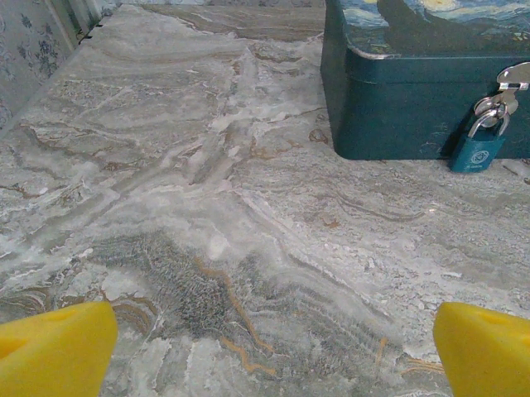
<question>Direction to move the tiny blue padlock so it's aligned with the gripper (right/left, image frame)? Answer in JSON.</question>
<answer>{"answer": "left"}</answer>
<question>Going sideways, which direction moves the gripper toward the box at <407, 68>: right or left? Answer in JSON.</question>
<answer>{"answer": "right"}</answer>
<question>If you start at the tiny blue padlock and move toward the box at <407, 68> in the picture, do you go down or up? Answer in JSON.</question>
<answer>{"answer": "up"}</answer>
